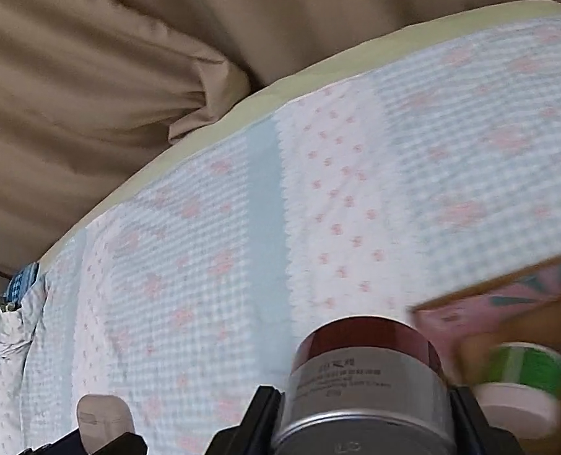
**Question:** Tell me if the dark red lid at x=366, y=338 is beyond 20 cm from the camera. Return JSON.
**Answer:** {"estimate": false}

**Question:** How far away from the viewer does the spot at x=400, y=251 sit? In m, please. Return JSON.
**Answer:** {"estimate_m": 0.417}

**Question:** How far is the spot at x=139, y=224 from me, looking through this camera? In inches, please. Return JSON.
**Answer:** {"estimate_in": 29.4}

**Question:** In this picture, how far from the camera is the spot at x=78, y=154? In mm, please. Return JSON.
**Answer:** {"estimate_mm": 876}

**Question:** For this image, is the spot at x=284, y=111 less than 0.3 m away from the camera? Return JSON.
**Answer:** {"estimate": false}

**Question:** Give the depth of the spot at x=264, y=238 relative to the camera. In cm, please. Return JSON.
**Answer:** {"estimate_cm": 54.3}

